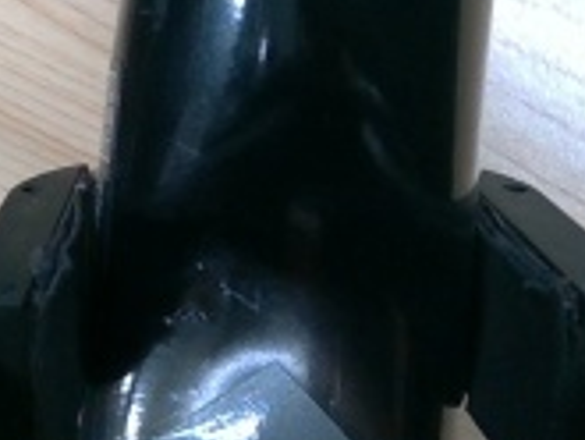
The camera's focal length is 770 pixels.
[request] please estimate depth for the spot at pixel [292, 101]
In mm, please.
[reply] I'd estimate 79 mm.
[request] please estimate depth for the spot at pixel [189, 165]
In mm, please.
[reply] I'd estimate 81 mm.
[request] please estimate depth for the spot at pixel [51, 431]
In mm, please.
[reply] I'd estimate 74 mm.
